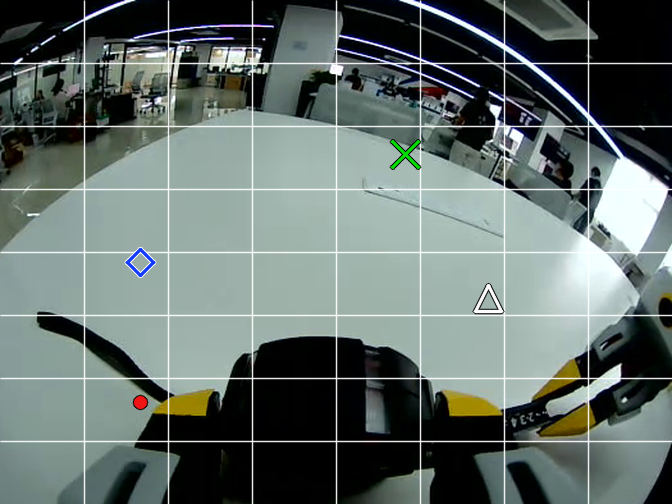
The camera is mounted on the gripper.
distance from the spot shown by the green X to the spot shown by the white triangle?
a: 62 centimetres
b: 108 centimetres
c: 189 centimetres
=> a
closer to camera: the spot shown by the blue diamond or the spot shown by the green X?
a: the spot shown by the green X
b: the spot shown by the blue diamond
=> b
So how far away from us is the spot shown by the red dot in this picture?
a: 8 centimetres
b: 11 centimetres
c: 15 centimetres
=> b
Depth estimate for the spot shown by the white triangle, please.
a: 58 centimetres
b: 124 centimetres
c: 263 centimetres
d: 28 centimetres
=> d
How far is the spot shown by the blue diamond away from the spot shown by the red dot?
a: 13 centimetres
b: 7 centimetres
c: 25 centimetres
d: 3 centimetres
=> a
